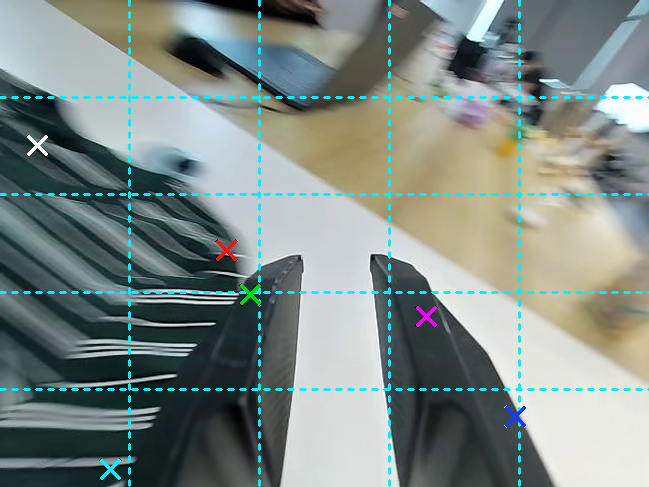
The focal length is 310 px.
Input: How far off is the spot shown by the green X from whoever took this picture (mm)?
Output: 70 mm
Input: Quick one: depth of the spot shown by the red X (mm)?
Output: 256 mm
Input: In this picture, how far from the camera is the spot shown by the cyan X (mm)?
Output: 139 mm
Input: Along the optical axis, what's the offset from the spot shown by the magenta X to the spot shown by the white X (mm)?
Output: 188 mm
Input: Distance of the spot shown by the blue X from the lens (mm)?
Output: 52 mm
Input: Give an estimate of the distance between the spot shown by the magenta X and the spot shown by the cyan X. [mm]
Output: 165 mm
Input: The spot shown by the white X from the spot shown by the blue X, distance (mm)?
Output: 361 mm
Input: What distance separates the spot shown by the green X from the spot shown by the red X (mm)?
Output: 198 mm
